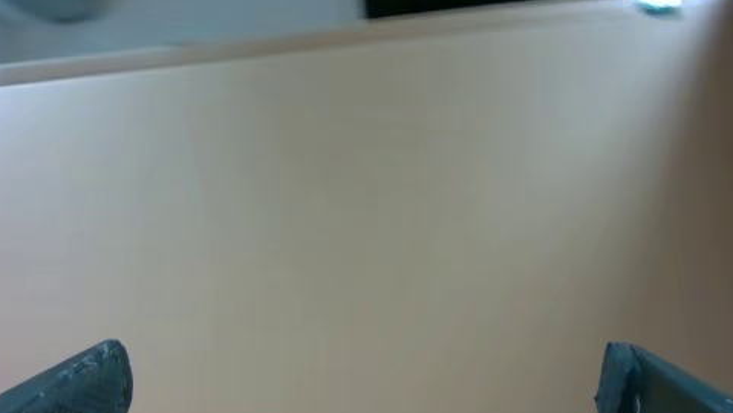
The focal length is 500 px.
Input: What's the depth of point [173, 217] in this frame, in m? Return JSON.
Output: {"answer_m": 0.71}
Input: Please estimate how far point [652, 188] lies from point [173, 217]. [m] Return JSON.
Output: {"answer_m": 0.66}
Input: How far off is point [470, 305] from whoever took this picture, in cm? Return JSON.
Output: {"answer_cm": 65}
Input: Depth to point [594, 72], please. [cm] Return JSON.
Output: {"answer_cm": 68}
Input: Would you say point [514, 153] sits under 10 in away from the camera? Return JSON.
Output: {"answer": false}
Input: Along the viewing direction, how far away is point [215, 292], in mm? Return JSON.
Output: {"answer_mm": 685}
